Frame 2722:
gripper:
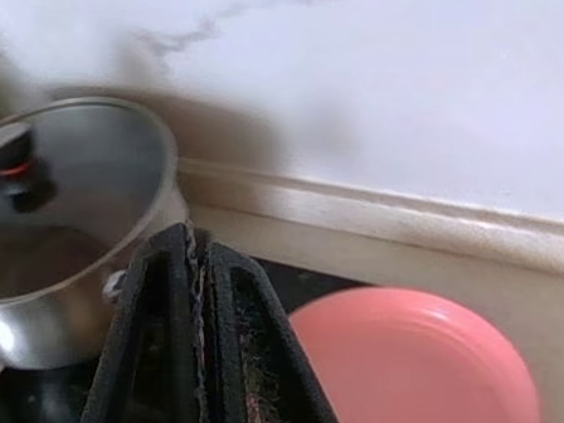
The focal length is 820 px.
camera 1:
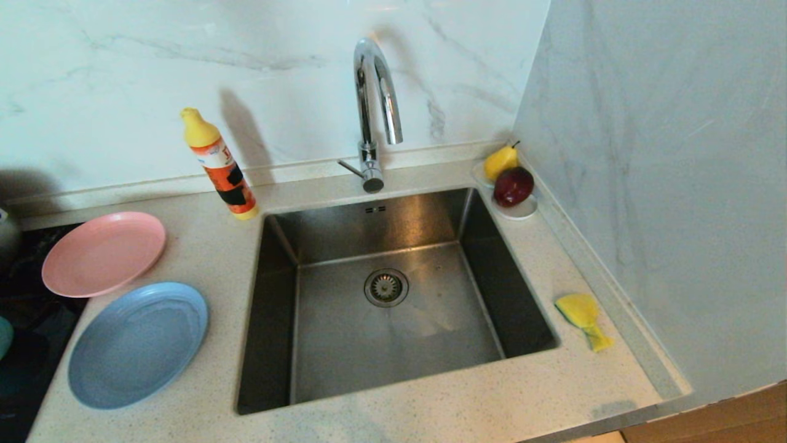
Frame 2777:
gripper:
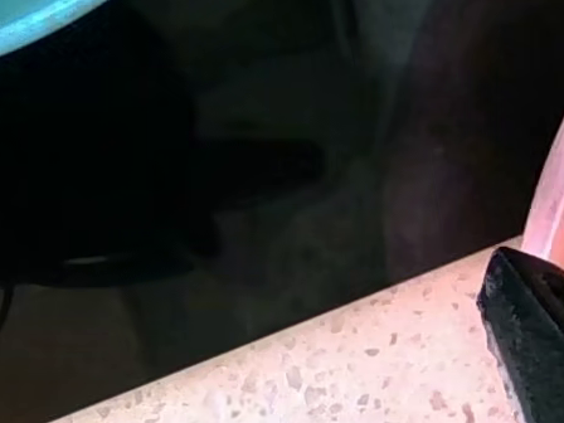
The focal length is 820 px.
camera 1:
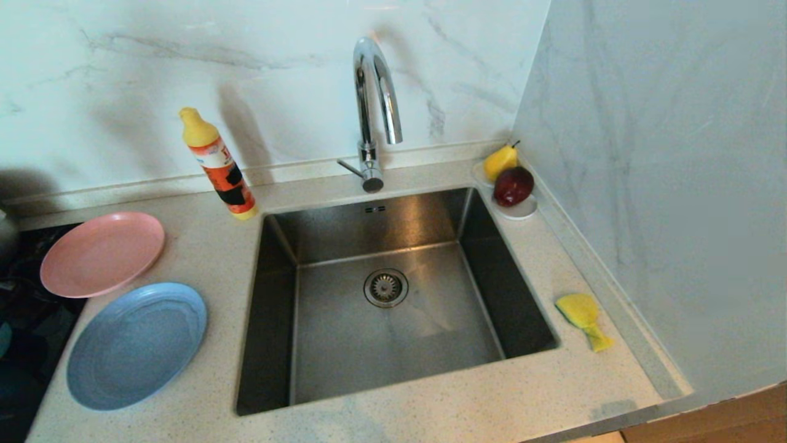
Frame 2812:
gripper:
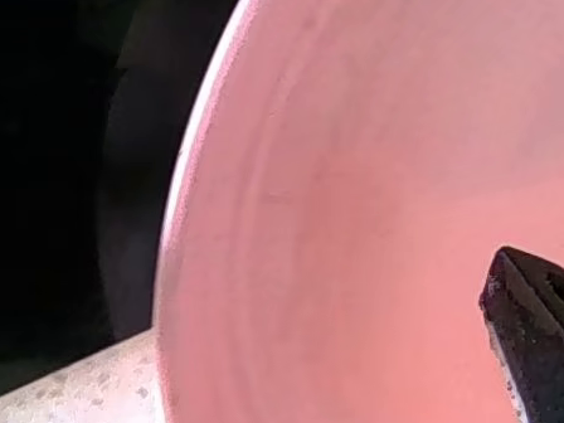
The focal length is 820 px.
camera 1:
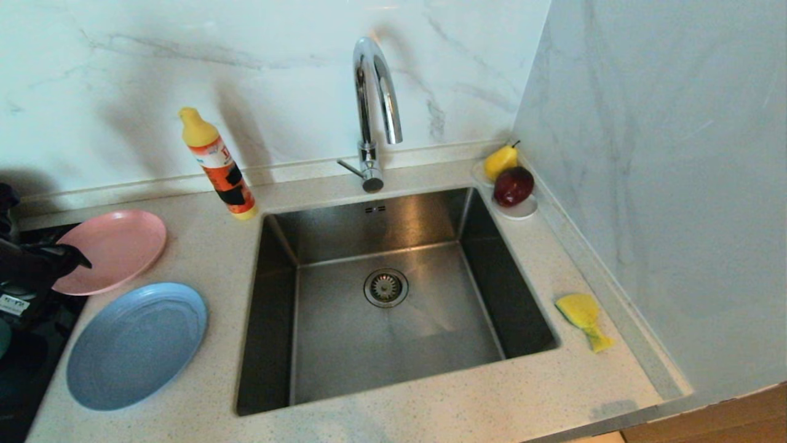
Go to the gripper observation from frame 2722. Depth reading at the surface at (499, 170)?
About 63.0 cm from the camera.
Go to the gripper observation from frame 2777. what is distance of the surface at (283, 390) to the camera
I'd estimate 17.8 cm.
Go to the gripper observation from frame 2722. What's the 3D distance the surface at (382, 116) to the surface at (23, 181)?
approx 27.4 cm
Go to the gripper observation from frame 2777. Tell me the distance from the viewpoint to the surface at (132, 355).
Estimated at 15.9 cm.
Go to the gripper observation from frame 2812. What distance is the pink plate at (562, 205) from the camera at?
16.7 cm.
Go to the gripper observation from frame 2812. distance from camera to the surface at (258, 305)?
13.7 cm, roughly.
